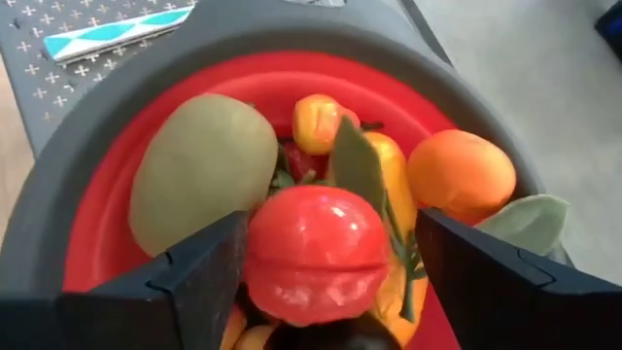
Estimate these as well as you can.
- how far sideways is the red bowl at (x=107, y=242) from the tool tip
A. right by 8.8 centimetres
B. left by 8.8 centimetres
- B
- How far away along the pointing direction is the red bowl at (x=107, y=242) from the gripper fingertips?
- 0.7 centimetres
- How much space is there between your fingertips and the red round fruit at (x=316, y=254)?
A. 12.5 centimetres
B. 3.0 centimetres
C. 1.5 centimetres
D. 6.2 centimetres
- C
